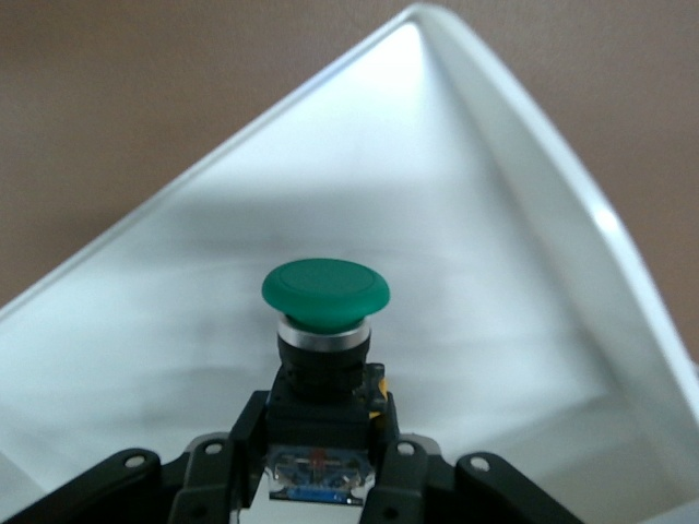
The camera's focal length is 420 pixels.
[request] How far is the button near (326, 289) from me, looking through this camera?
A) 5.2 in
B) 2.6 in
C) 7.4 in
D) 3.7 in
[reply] A
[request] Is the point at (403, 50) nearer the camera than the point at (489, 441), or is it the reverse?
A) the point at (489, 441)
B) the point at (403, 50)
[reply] B
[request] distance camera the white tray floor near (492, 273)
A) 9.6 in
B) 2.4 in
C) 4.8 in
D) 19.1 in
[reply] A
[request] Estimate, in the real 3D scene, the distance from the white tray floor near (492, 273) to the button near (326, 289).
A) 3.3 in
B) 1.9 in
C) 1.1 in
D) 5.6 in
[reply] D
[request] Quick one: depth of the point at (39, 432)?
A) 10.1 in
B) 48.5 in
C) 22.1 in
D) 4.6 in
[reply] A
